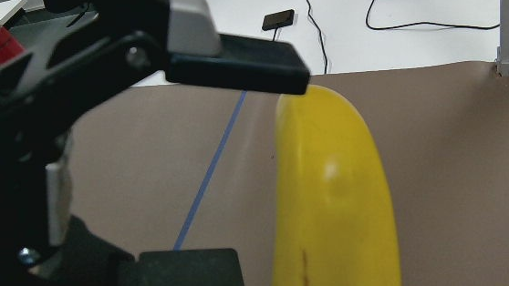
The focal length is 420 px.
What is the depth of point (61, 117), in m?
0.101
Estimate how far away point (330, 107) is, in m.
0.159
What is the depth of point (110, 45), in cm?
9.6
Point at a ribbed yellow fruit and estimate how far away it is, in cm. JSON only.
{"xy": [337, 266], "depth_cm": 12.3}
